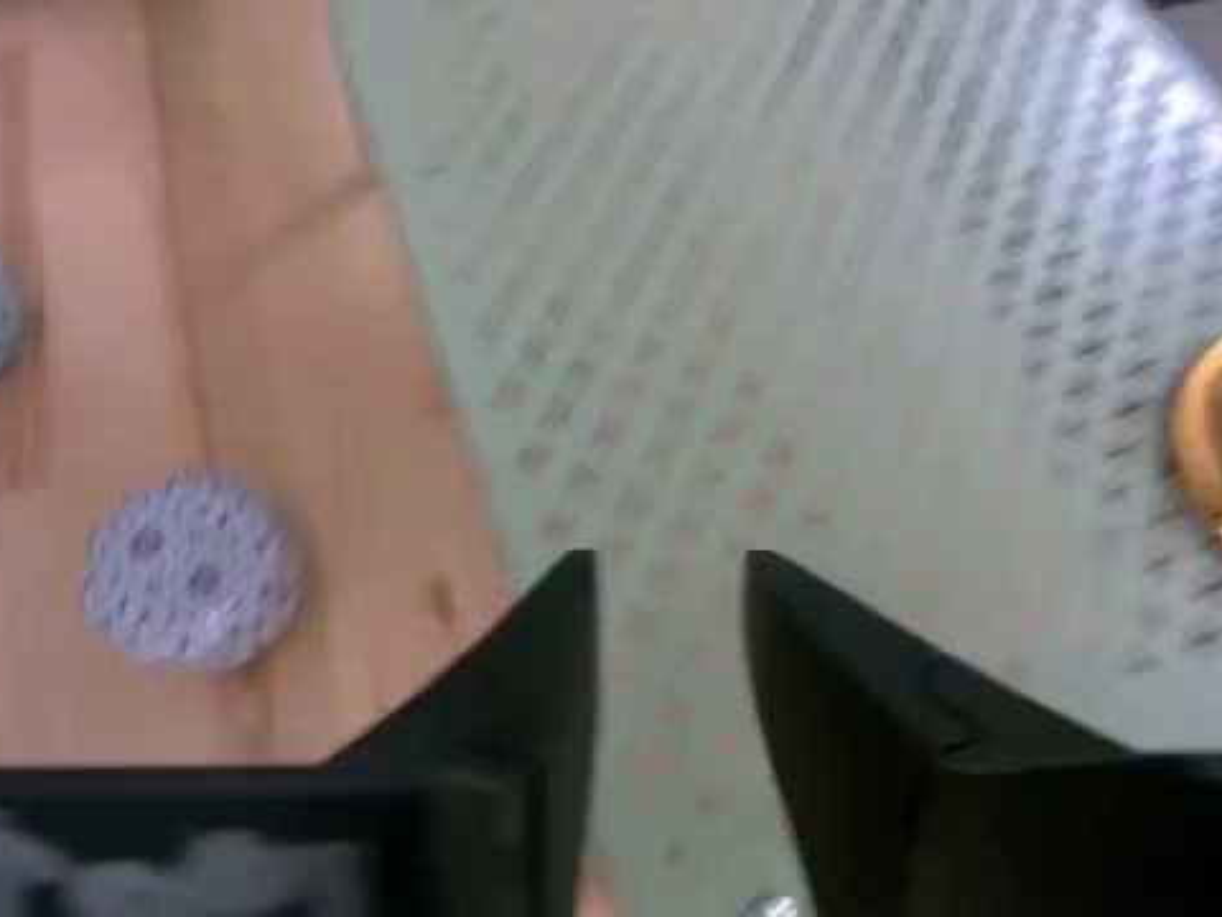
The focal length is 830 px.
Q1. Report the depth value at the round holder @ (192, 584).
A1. 255 millimetres.

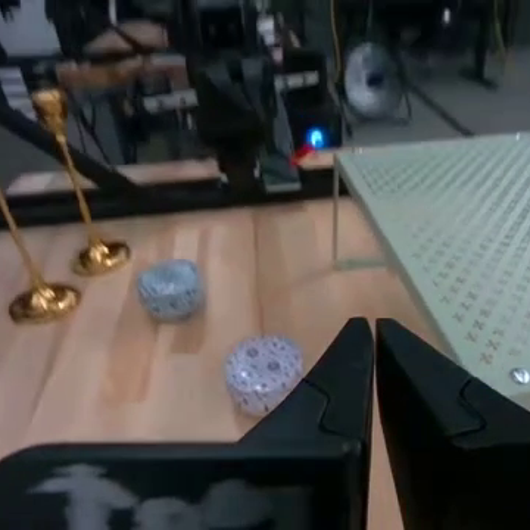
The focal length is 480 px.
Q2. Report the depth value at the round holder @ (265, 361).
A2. 372 millimetres.

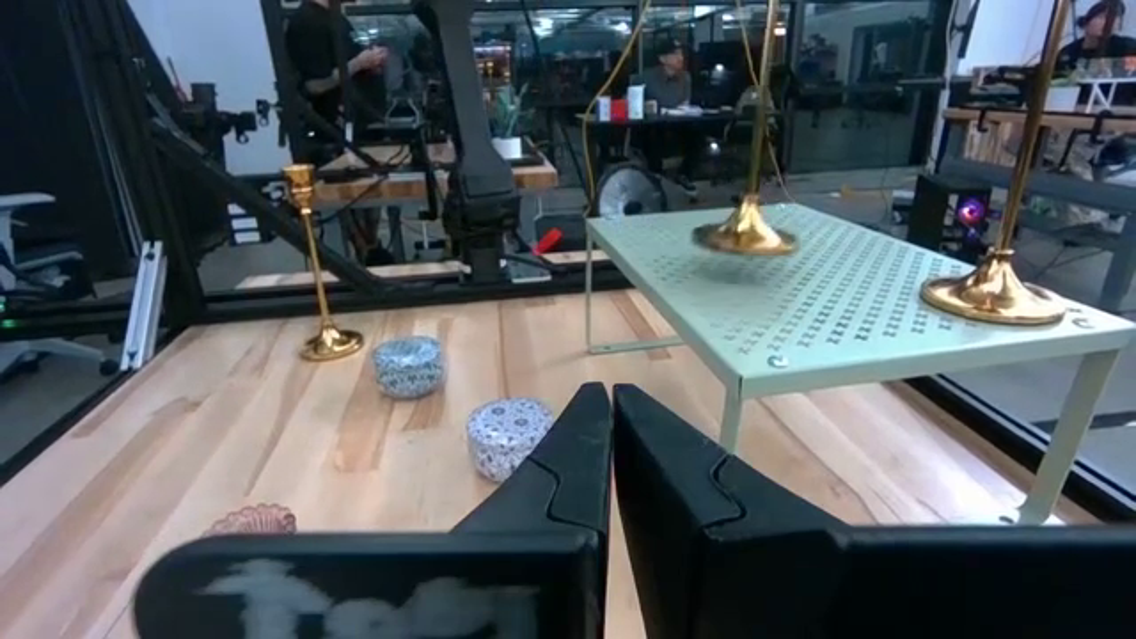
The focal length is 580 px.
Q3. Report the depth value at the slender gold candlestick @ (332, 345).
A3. 620 millimetres.

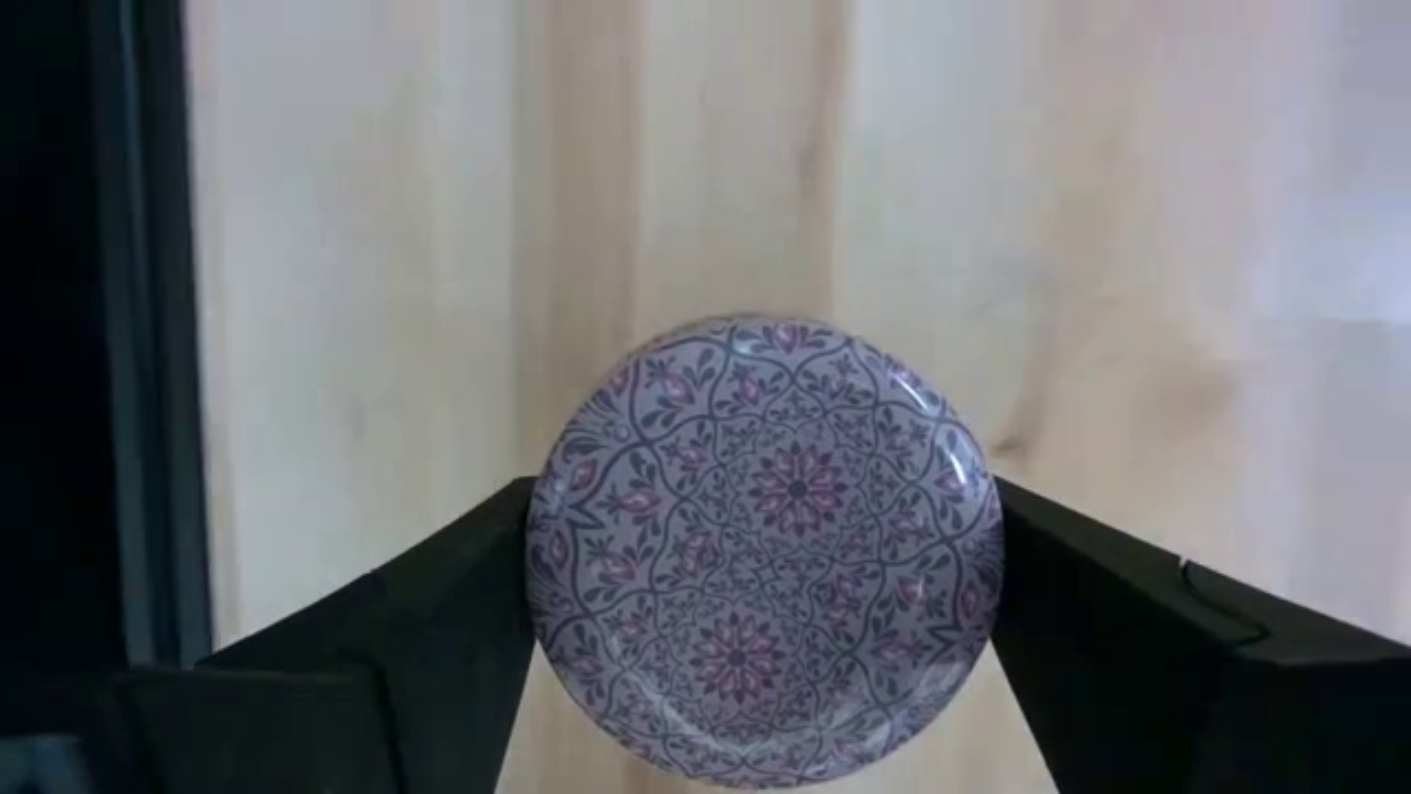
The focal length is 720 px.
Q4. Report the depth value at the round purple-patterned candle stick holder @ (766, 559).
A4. 88 millimetres.

